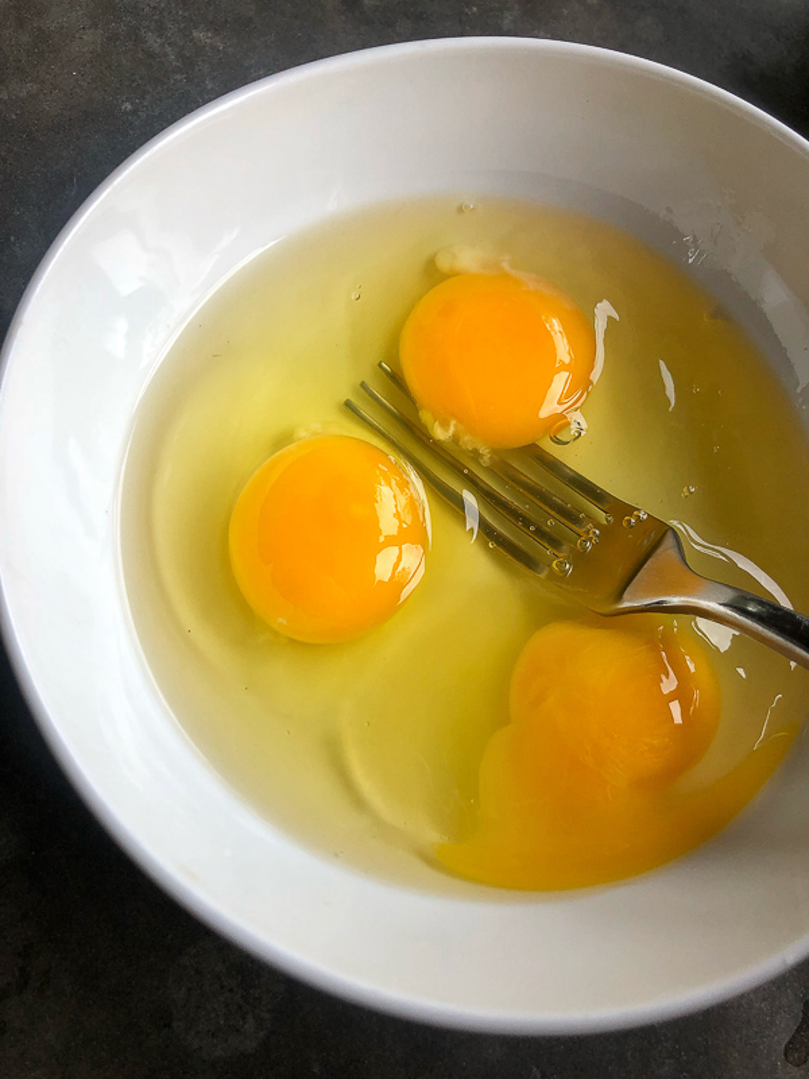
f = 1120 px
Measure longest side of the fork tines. 52 mm
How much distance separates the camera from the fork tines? 208 mm
